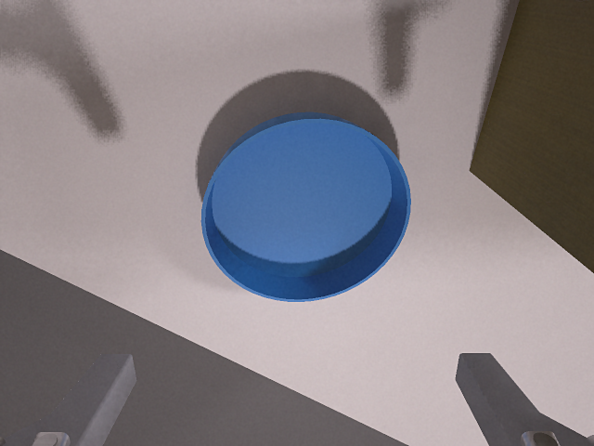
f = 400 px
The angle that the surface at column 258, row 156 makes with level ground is 0°.
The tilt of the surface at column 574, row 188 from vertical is 0°.
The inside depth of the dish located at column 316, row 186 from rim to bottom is 1.3 centimetres.
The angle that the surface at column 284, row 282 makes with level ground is 80°.
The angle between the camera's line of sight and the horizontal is 58°.
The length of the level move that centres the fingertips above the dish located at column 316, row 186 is 1.9 centimetres.
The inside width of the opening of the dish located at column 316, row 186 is 7.9 centimetres.
